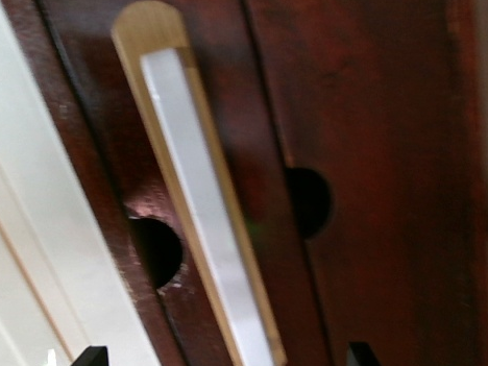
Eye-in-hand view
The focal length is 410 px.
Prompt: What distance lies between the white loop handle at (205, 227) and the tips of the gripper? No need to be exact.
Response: 0.04 m

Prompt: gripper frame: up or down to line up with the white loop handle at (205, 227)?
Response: up

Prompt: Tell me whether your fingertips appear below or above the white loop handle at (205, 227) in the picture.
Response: below

